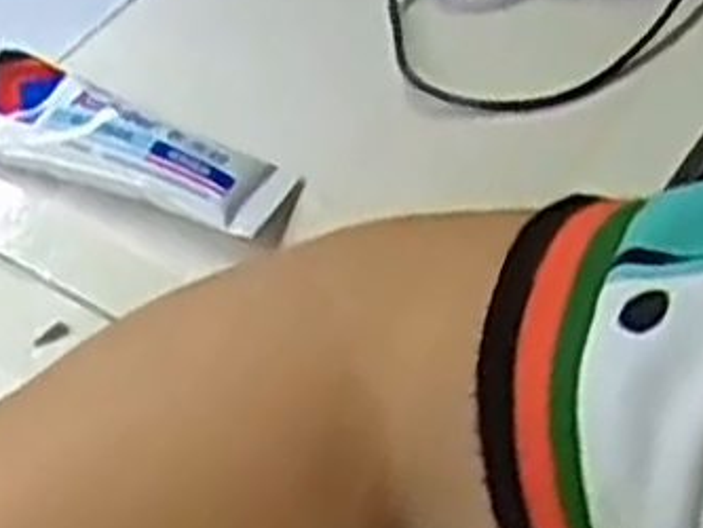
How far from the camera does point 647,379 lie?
0.797ft

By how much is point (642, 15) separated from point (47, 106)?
0.20 m

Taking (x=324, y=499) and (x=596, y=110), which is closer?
(x=324, y=499)

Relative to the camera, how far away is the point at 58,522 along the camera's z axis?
0.841ft

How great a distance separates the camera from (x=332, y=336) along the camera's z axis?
0.26m

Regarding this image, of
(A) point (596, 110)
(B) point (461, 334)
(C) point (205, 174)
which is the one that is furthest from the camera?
(A) point (596, 110)

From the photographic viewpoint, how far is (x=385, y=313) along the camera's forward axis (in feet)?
0.86

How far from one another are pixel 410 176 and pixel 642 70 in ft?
0.28

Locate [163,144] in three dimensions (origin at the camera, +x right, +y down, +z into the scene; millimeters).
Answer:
(-57, -36, 451)

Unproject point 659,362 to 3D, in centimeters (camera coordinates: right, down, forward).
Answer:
(4.9, 1.6, 24.2)

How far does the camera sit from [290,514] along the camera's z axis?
0.865 ft

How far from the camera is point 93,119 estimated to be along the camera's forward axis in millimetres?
459

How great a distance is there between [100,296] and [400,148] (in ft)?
0.42

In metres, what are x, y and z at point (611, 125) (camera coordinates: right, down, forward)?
(0.085, -0.045, 0.500)

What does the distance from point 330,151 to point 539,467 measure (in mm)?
284

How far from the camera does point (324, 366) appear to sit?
10.24 inches

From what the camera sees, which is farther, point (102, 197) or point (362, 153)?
point (362, 153)

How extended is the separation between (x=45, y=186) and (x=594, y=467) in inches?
10.05

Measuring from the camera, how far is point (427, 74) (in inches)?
19.08

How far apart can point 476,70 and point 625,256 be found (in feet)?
0.81

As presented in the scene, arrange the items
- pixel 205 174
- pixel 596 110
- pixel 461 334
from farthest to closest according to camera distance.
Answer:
pixel 596 110, pixel 205 174, pixel 461 334

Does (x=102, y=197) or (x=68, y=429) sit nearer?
(x=68, y=429)

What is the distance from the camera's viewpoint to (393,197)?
530 mm
